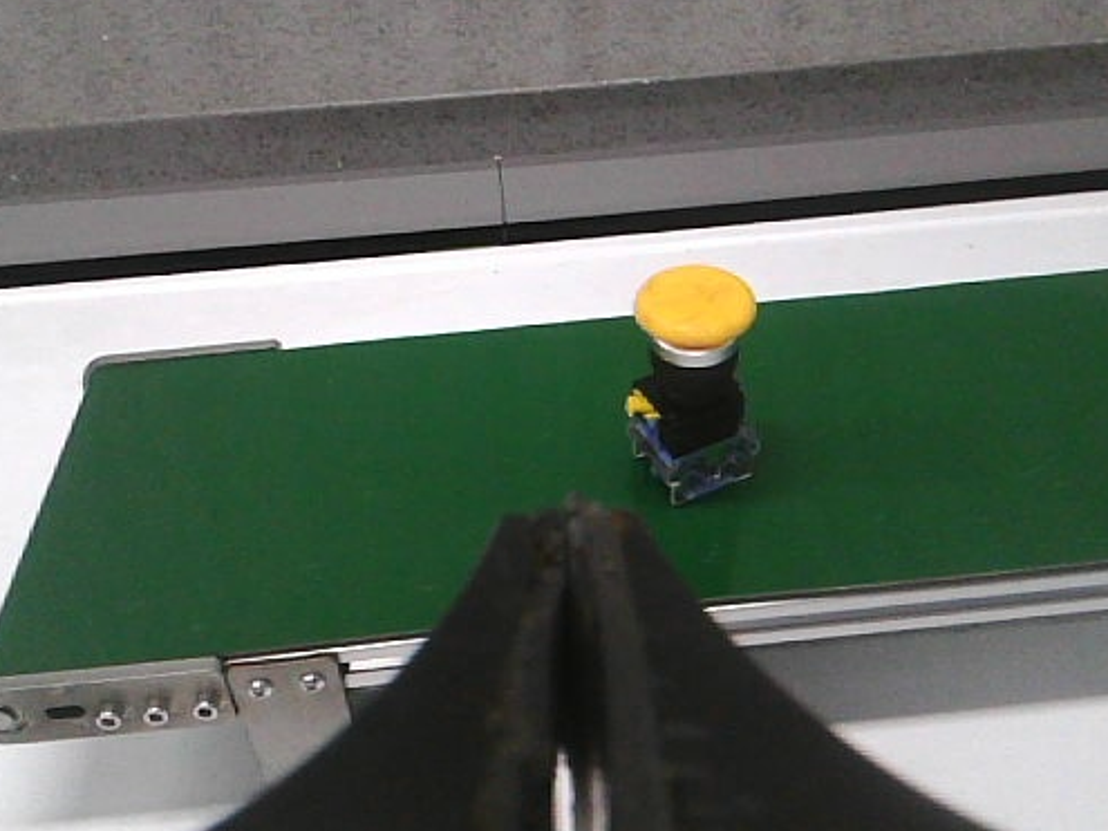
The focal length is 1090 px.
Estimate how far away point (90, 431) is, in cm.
42.0
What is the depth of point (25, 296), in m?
0.60
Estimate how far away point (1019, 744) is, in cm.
37.3
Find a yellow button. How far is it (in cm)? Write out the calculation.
Pixel: (695, 305)
Endpoints: (636, 306), (755, 306)
Apparent size = 755 - 636 = 119 px
Real size ≈ 3.7 cm
Distance from the camera = focal length · real size / apparent size = 1090 · 3.7 / 119 = 33.9 cm
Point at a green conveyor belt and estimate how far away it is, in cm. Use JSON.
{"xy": [296, 496], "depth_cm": 38.7}
